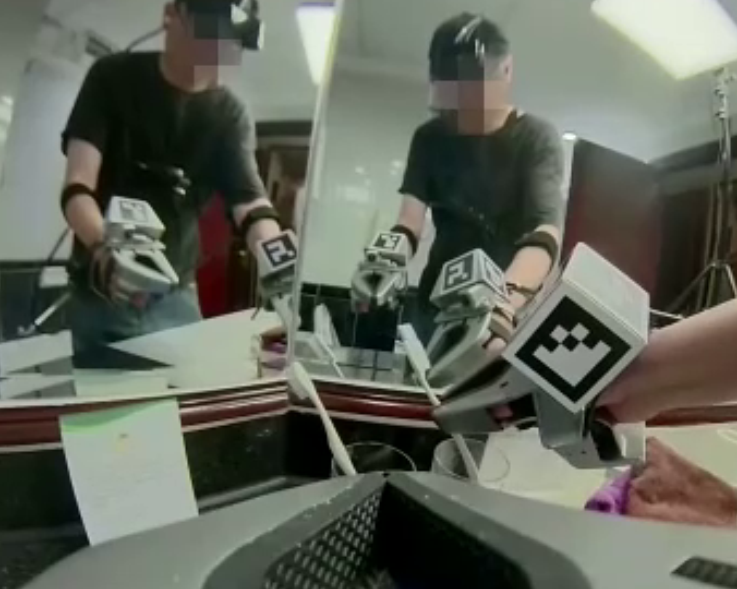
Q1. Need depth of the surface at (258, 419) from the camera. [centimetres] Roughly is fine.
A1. 32 centimetres.

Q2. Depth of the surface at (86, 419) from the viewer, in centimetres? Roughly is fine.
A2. 19 centimetres.

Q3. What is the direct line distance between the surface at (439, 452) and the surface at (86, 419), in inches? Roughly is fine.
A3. 12 inches.

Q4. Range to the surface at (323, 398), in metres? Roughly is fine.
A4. 0.35 metres.

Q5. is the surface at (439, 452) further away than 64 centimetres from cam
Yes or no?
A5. No.

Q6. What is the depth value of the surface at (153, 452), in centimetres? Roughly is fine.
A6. 22 centimetres.

